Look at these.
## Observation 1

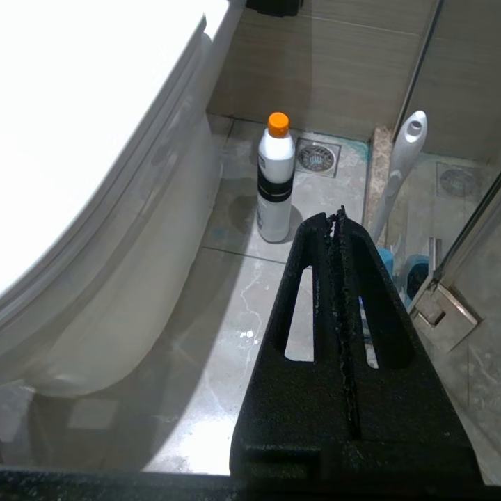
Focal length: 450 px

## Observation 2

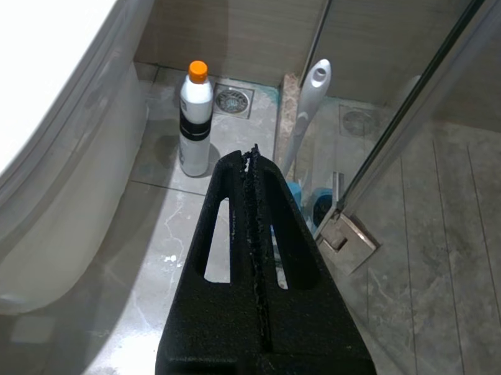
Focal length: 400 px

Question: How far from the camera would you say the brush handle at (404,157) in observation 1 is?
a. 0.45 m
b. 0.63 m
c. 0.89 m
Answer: a.

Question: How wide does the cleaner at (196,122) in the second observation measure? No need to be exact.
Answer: 0.06 m.

